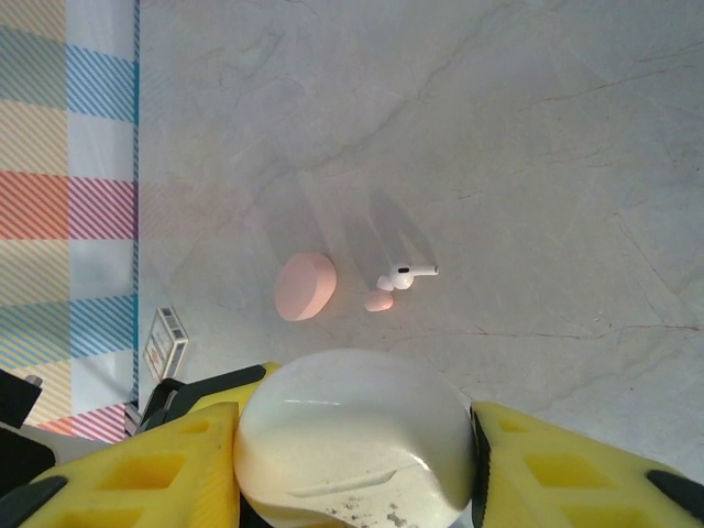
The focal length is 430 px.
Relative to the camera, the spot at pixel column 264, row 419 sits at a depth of 78 millimeters.
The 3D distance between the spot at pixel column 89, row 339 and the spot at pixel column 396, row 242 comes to 553 millimeters.
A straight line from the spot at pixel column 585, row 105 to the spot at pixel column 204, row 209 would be 383 millimeters long.
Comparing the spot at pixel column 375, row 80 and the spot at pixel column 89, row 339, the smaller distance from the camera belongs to the spot at pixel column 375, row 80.
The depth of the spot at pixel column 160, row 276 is 566 millimeters.
